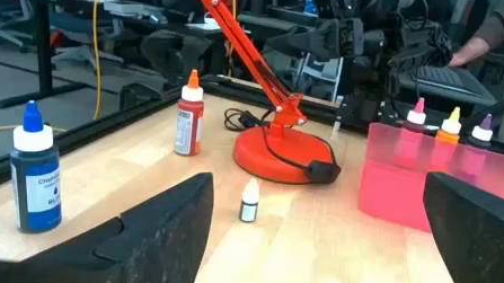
gripper-frame in-plane TCP move to the small bottles - left by 53 millimetres, then down by 156 millimetres
